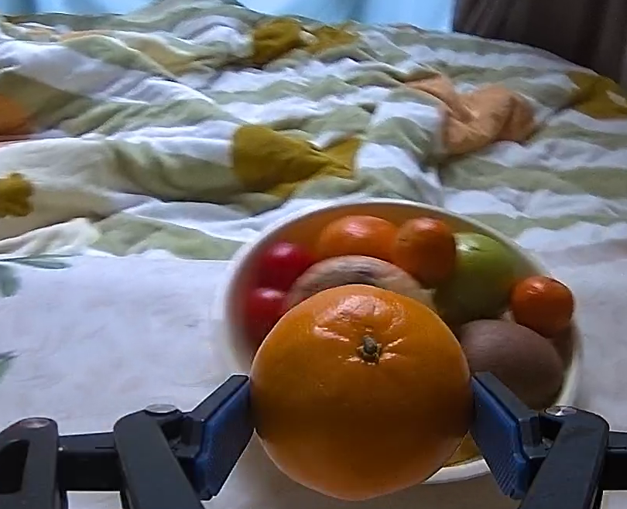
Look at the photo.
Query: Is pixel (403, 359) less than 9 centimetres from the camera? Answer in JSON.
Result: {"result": false}
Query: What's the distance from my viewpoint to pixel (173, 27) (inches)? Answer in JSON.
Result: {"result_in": 41.9}
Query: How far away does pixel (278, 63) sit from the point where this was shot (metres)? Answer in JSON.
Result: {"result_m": 1.024}
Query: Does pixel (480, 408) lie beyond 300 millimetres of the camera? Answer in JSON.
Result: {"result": false}
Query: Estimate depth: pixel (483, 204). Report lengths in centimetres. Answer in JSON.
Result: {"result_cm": 74.8}
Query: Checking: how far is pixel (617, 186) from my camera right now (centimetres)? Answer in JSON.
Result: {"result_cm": 77.5}
